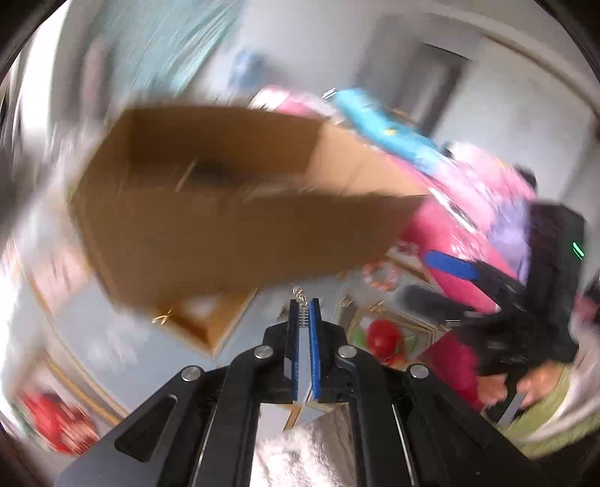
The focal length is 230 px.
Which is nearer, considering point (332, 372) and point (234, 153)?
point (332, 372)

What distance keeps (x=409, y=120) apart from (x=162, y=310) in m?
2.43

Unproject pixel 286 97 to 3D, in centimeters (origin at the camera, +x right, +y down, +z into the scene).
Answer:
(-5.5, -61.7, 76.6)

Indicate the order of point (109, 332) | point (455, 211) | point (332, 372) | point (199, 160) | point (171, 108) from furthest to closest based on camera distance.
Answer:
1. point (455, 211)
2. point (199, 160)
3. point (171, 108)
4. point (109, 332)
5. point (332, 372)

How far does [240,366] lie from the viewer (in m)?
0.07

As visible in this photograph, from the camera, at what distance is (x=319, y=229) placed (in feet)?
0.53

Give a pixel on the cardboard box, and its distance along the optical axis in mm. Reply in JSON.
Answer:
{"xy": [233, 232], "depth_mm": 126}

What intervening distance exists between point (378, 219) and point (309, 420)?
0.565ft

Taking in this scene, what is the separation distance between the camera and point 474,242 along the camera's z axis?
43.7 cm

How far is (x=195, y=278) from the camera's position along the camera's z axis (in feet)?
0.47

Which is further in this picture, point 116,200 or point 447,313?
point 447,313

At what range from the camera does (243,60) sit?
135.0 cm

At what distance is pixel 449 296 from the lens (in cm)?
34.9

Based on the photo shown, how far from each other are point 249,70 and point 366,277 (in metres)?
2.00

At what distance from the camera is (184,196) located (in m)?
0.09

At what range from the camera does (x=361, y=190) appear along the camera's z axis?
0.29 m

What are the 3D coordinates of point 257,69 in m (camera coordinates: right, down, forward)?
(-0.356, -1.542, 1.458)

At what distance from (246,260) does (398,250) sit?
0.26 meters
